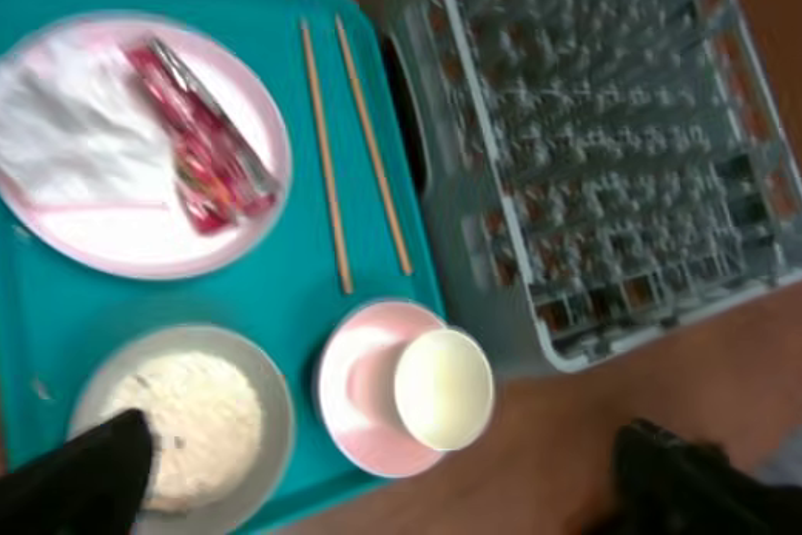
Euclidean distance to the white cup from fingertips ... 25 centimetres
